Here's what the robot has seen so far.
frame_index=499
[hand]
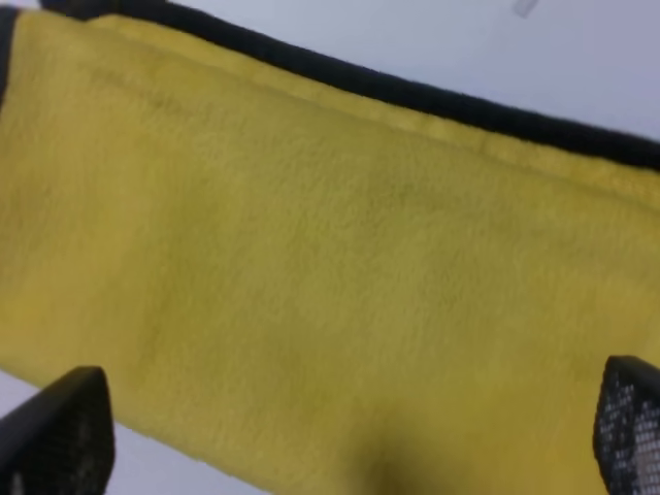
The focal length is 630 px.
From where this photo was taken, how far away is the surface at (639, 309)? I'd estimate 188 millimeters.
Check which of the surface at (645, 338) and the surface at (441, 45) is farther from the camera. The surface at (441, 45) is further.
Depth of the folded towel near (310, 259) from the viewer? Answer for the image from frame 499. It's about 209 millimeters away.
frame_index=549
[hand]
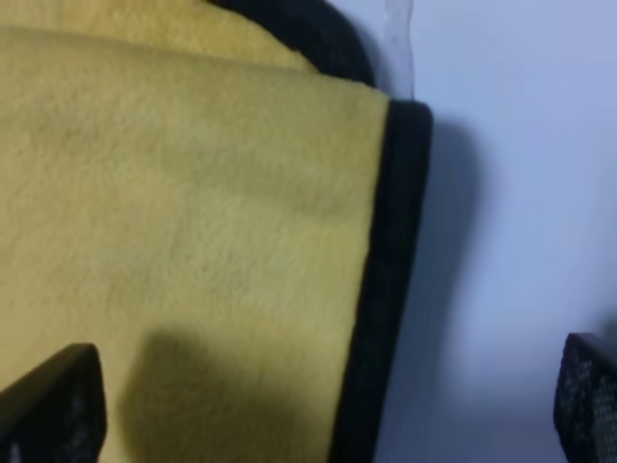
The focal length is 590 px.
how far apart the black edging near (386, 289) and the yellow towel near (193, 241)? approx 44 millimeters
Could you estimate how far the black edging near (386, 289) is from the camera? Looks like 124 millimeters.
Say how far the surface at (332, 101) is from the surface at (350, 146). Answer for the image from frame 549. approx 10 millimeters
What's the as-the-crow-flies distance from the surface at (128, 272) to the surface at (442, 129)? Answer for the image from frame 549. Looks like 83 millimeters.
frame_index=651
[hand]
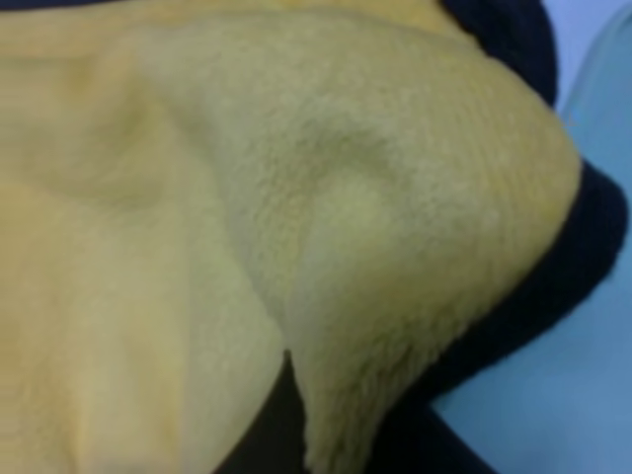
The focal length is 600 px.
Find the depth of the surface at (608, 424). Its depth is about 266 millimeters.
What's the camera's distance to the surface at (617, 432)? It's about 269 millimeters away.
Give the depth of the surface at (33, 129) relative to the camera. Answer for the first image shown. About 222 millimeters.
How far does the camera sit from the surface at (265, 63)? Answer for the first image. Roughly 227 millimeters.
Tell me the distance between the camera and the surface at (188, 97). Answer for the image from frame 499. About 214 millimeters from the camera.
